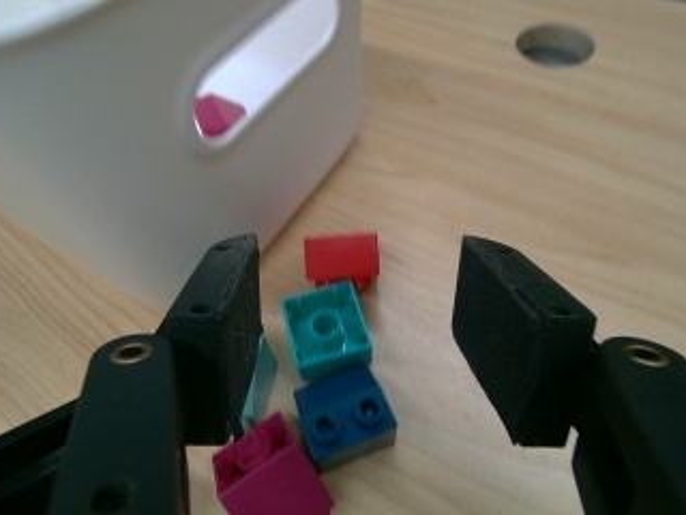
**I'm trying to tell which is farther from the camera, the magenta brick at (271,479) or the point at (599,76).**
The point at (599,76)

**Please compare the point at (371,320) and the magenta block at (217,114) and say which is nearer to the camera.**
The point at (371,320)

**What is the direct line distance between the point at (20,50) and the magenta brick at (271,479)?**
Around 0.140 m

**Taking depth into account, what's the distance between the point at (371,320) and the magenta block at (217,114)?**
Around 0.139 m

